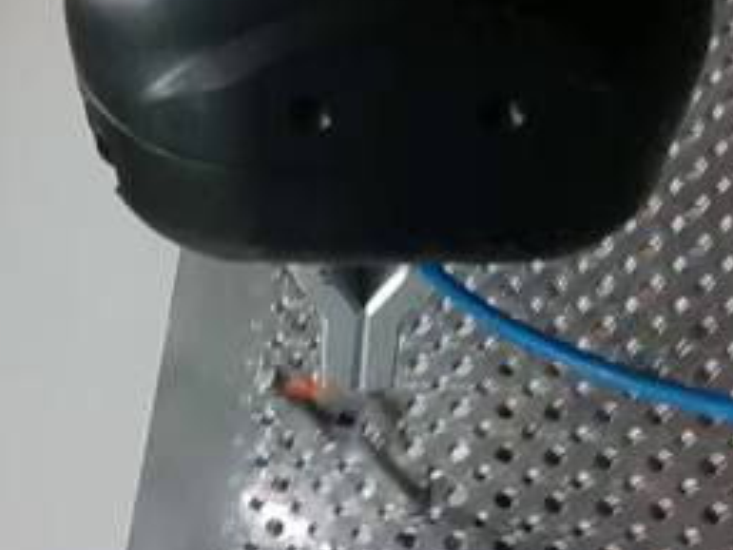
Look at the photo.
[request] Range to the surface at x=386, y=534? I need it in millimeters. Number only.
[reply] 377
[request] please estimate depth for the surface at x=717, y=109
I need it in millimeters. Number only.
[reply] 432
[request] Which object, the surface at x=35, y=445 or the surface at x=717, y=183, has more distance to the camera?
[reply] surface at x=35, y=445
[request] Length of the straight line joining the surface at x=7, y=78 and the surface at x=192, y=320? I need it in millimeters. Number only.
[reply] 1289
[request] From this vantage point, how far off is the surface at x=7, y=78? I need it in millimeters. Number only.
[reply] 1540
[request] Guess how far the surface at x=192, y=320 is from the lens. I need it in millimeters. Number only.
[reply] 442
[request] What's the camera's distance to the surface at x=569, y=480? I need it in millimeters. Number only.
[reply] 372
